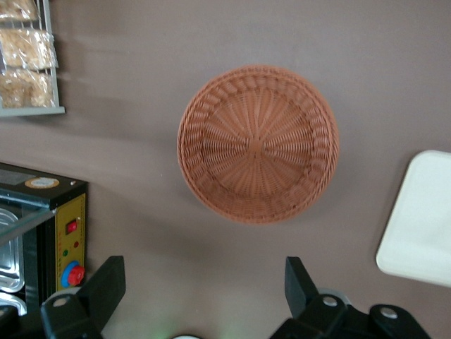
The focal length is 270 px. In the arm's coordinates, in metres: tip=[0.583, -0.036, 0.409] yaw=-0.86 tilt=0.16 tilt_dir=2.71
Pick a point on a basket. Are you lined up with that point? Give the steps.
Basket: at (257, 143)
Going straight down, the gripper lands at: (249, 153)
Gap right in the image ≈ 0.016 m
Gap up in the image ≈ 0.020 m
Image right, in the arm's axes = (cos(yaw), sin(yaw)) = (cos(-0.86), sin(-0.86)) = (0.652, -0.758)
Image up, in the arm's axes = (-sin(yaw), cos(yaw)) = (0.758, 0.652)
Move = gap right · image right + gap up · image up = 0.016 · (0.652, -0.758) + 0.020 · (0.758, 0.652) = (0.026, 0.001) m
Goal = tip + move = (0.583, -0.036) + (0.026, 0.001) = (0.609, -0.035) m
Distance to move = √(0.026² + 0.001²) = 0.026 m
Lined up (within 0.02 m)? 0.026 ≥ 0.02, so no
